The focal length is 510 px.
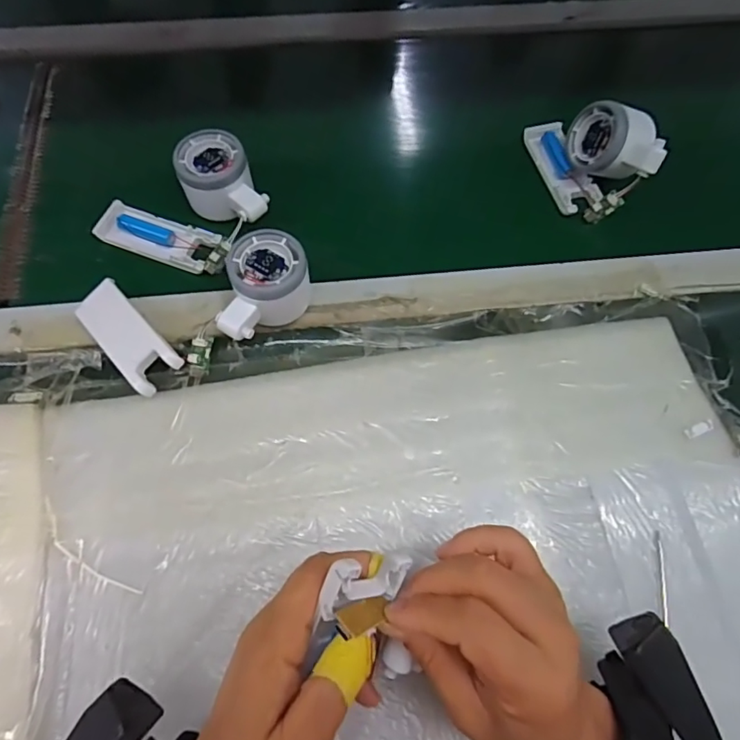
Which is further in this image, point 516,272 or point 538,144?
point 538,144

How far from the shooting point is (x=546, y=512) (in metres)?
0.360

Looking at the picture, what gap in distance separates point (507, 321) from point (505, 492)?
0.139m

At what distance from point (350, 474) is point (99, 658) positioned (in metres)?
0.194

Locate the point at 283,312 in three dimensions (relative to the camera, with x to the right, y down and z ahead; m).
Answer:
(-0.069, -0.046, 0.411)

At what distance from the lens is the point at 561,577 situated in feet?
1.122

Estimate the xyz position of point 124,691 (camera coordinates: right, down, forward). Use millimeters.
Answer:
(-115, 151, 239)

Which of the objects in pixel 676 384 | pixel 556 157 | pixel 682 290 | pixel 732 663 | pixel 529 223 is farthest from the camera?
pixel 529 223

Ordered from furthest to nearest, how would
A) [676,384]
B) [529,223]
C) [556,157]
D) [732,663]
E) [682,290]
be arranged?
[529,223] > [556,157] > [682,290] > [676,384] > [732,663]

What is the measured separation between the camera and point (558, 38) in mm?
907

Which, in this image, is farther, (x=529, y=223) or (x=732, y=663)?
(x=529, y=223)

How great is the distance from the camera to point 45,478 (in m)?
0.356

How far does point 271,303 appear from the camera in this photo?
1.346 ft

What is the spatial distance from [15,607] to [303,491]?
7.59 inches

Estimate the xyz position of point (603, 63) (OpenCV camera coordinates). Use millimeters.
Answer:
(520, -682, 1137)

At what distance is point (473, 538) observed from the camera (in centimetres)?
27.2

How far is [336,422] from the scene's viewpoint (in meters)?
0.383

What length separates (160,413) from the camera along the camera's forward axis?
380 mm

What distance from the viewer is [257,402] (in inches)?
15.27

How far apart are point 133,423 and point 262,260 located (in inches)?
6.04

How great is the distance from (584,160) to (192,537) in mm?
452

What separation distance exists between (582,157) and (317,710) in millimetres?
469

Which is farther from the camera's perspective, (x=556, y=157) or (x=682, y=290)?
(x=556, y=157)
